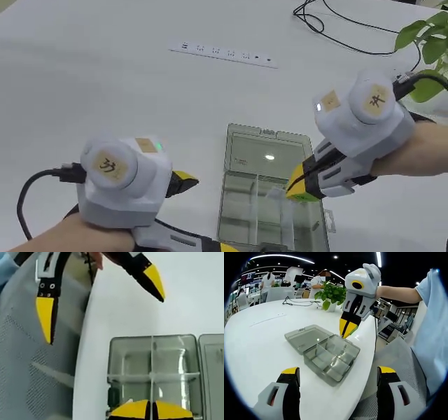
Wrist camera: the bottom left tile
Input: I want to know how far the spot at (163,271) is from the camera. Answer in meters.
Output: 0.296 m
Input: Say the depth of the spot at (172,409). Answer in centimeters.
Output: 9.0 cm
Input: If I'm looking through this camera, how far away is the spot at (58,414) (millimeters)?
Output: 247 mm
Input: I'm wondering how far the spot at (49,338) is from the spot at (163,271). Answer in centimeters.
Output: 26.9 cm
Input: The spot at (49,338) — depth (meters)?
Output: 0.150 m
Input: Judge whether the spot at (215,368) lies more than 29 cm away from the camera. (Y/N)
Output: N
